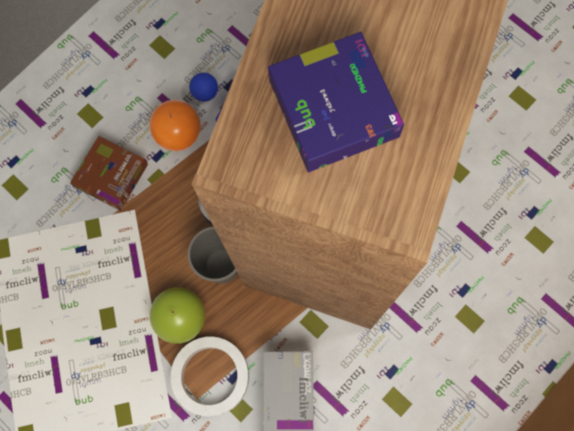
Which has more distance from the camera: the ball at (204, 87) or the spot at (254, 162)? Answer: ball at (204, 87)
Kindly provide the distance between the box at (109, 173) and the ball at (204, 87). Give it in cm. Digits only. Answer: 18.3
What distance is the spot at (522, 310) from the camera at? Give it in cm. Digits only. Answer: 104.8
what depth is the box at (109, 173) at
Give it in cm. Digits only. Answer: 108.2
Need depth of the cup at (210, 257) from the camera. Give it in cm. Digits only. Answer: 107.2
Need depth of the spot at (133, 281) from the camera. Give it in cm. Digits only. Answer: 107.1
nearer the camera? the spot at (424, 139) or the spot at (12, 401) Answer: spot at (424, 139)
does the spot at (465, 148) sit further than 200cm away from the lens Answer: no
